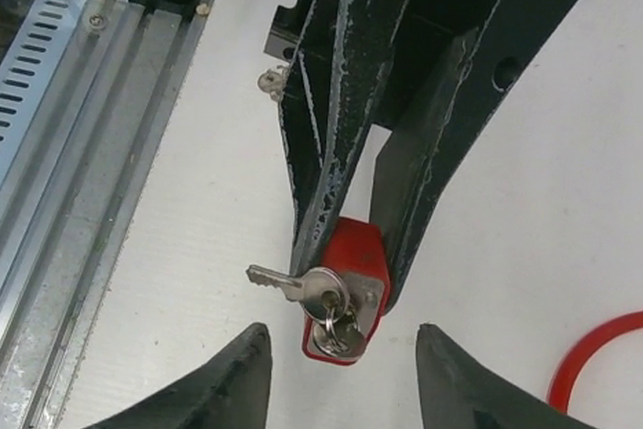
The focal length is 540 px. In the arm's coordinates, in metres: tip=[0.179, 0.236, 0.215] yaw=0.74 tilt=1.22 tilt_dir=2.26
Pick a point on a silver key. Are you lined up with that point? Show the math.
Silver key: at (322, 293)
Where the gripper would land if lowered vertically: (345, 336)
Gap right in the image: about -0.007 m
Gap up in the image: about 0.009 m
Image right, in the arm's axes = (cos(yaw), sin(yaw)) = (cos(0.74), sin(0.74)) = (0.738, 0.674)
Image up, in the arm's axes = (-sin(yaw), cos(yaw)) = (-0.674, 0.738)
Move = gap right * image right + gap up * image up = -0.007 * (0.738, 0.674) + 0.009 * (-0.674, 0.738) = (-0.011, 0.002) m
Target = tip + move = (0.179, 0.236) + (-0.011, 0.002) = (0.168, 0.238) m
Length of the move = sqrt((-0.011)^2 + 0.002^2) = 0.011 m
Lined up (within 0.02 m)? 0.011 < 0.02, so yes
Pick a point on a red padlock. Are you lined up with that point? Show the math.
Red padlock: at (355, 251)
Where the gripper would land if lowered vertically: (345, 336)
Gap right in the image: about 0.002 m
Gap up in the image: about 0.023 m
Image right, in the arm's axes = (cos(yaw), sin(yaw)) = (cos(0.74), sin(0.74)) = (0.738, 0.674)
Image up, in the arm's axes = (-sin(yaw), cos(yaw)) = (-0.674, 0.738)
Move = gap right * image right + gap up * image up = 0.002 * (0.738, 0.674) + 0.023 * (-0.674, 0.738) = (-0.014, 0.018) m
Target = tip + move = (0.179, 0.236) + (-0.014, 0.018) = (0.165, 0.254) m
Length of the move = sqrt((-0.014)^2 + 0.018^2) = 0.023 m
Lined up (within 0.02 m)? 0.023 >= 0.02, so no
